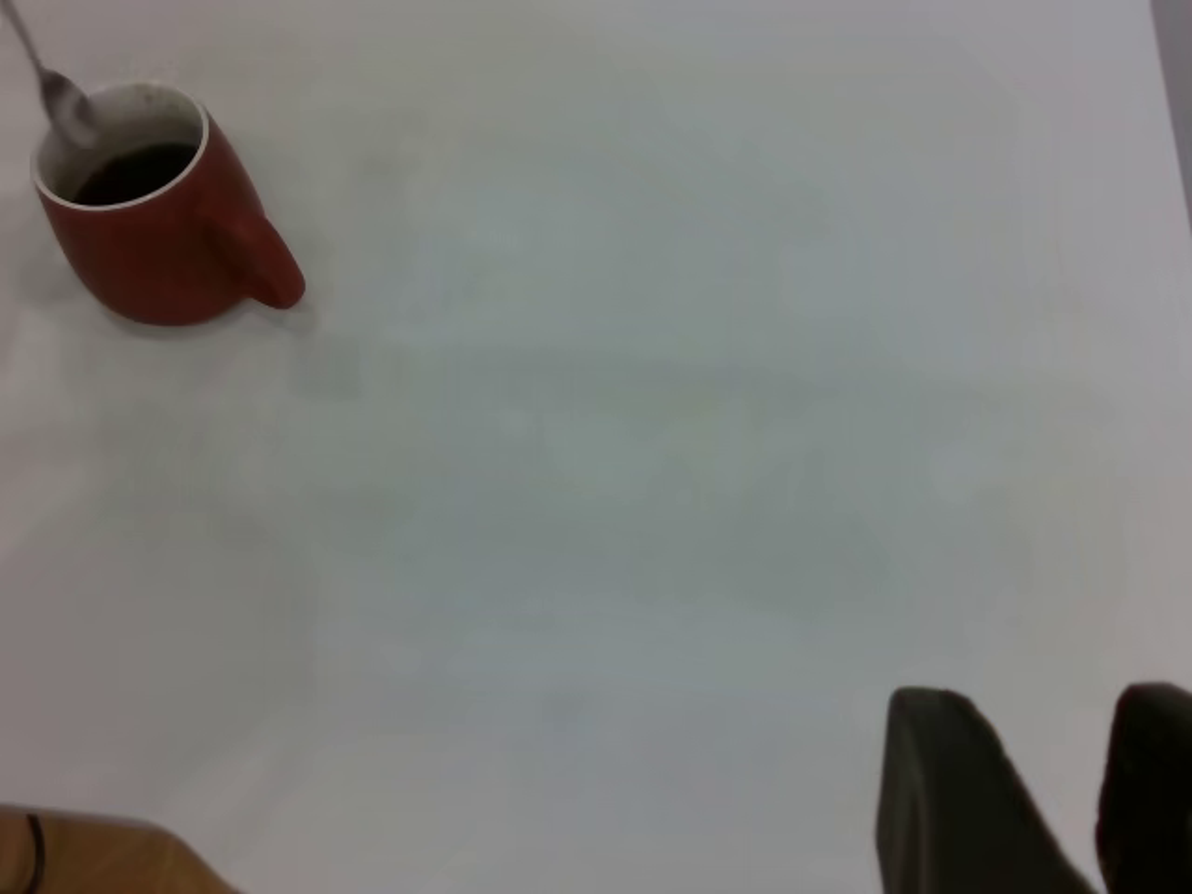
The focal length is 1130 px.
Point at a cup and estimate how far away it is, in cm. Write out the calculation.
Pixel: (159, 226)
Endpoints: (71, 266), (244, 170)
Span in pixels = √((244 − 71)² + (266 − 170)²) = 198 px
Physical span ≈ 9.3 cm
Distance from the camera = focal length × physical span ÷ span in pixels = 1130 × 9.3 ÷ 198 = 53.1 cm
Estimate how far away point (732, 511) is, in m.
0.524
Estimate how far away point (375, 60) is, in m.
0.670
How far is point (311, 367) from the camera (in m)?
0.567
